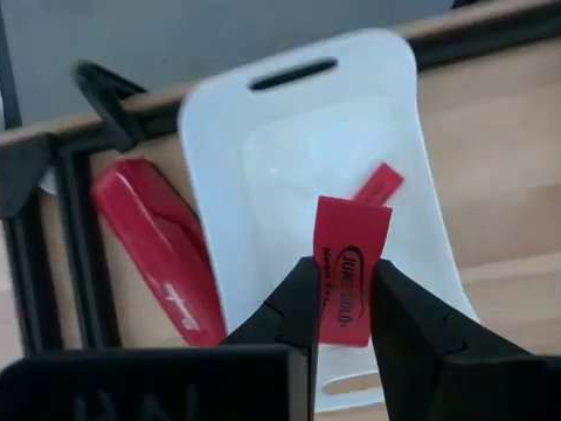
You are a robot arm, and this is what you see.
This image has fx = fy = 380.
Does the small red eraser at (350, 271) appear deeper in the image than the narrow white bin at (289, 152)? Nope.
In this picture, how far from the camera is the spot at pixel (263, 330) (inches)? 2.6
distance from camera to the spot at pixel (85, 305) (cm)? 31.9
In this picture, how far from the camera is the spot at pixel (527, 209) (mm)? 249
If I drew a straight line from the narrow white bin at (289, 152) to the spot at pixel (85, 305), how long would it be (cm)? 20.6
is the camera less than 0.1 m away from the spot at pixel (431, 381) Yep.
